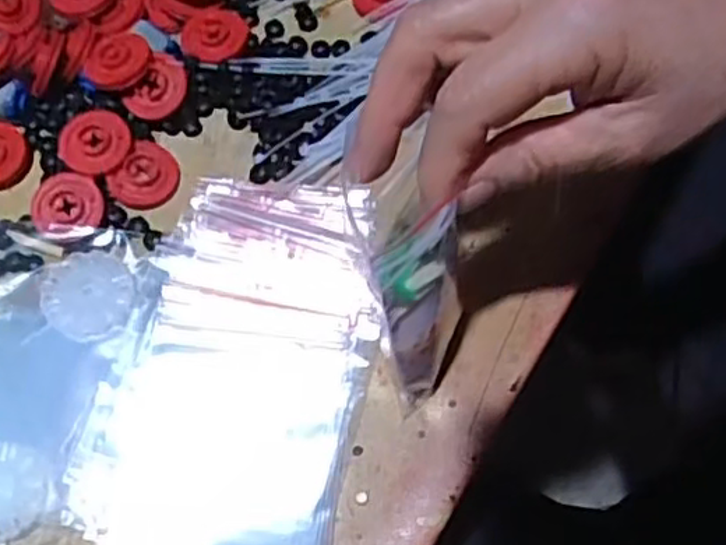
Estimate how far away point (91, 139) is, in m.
0.393
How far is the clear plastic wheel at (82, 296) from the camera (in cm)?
37.5
